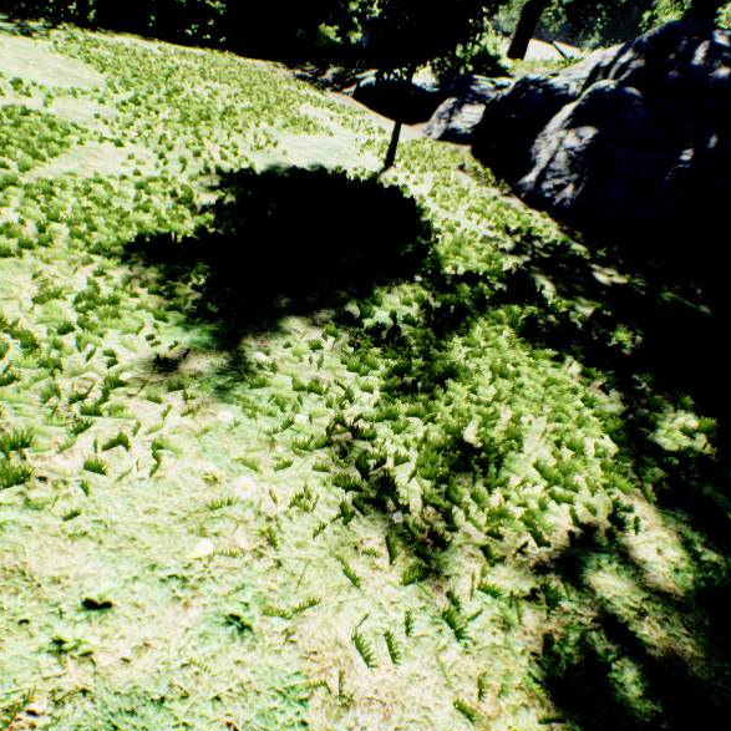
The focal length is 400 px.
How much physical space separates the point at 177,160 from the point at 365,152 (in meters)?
3.61

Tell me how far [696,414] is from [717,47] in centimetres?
762

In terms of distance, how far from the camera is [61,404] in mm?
1761

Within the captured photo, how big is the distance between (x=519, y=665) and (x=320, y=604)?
760mm

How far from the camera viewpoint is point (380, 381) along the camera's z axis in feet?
8.00

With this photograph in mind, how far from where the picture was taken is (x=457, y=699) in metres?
1.34

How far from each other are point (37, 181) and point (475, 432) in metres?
4.03

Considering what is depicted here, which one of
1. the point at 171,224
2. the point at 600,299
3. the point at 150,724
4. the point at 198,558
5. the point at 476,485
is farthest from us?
the point at 600,299

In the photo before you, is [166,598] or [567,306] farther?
[567,306]

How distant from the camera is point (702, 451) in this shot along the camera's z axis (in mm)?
2683

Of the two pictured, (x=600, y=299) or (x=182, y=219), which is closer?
(x=182, y=219)

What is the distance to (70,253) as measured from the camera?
8.74ft

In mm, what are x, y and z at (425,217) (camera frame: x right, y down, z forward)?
(761, -1906, 5090)

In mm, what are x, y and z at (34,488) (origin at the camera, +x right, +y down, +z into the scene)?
(-1237, 458, 1467)

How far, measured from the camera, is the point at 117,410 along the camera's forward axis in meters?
1.82

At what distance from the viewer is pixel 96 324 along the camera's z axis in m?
2.18

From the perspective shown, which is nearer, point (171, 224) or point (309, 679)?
point (309, 679)

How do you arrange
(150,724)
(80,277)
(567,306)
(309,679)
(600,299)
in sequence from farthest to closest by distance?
(600,299), (567,306), (80,277), (309,679), (150,724)

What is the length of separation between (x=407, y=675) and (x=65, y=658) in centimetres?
107

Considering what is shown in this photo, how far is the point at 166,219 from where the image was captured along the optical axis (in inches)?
135

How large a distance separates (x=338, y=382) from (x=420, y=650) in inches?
53.6

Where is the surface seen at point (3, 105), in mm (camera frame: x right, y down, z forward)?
(-4593, -3300, 4866)

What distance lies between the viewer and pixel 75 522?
1.44 metres
